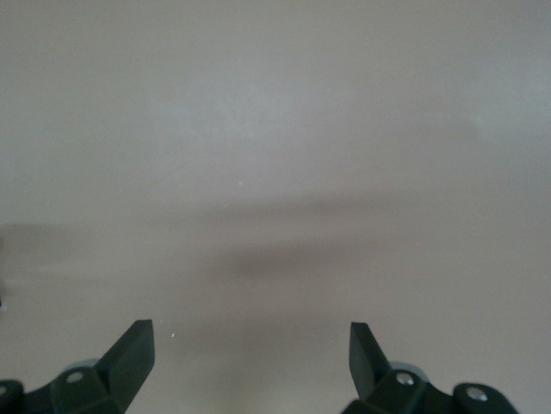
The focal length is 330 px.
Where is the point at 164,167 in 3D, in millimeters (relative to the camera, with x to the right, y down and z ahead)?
(-188, -67, 551)

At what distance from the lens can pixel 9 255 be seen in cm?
55.7

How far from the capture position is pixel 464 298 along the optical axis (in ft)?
2.040

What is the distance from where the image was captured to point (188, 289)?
23.05 inches

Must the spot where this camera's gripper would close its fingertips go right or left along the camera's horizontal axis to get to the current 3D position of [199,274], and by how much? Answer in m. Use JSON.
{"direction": "left", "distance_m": 0.126}

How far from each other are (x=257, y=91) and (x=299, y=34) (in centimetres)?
11.3

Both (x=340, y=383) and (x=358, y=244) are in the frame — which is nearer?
(x=358, y=244)

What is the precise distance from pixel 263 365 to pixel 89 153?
0.479 meters

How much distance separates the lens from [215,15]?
52.0 cm

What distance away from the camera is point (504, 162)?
1.923 feet

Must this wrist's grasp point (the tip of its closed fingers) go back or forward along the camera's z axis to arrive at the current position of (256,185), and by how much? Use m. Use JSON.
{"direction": "forward", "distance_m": 0.401}

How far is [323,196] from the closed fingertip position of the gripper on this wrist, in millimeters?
428

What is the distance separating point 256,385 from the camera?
2.040 ft

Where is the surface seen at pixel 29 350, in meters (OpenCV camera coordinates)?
(-0.439, 0.252, 0.584)

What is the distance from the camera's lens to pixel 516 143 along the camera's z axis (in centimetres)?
58.2

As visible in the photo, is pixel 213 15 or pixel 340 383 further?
pixel 340 383

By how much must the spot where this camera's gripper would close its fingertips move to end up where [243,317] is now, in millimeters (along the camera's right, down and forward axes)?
(-51, 137, 436)

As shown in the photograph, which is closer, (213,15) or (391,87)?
(213,15)

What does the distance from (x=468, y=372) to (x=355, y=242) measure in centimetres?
35.6

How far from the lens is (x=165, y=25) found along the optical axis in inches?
20.37

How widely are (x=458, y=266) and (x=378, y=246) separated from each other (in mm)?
160

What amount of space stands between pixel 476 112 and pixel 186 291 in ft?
1.941

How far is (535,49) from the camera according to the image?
22.03 inches

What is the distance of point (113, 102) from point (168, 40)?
0.433 ft

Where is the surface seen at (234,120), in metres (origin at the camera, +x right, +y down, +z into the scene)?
(-0.071, -0.144, 0.546)
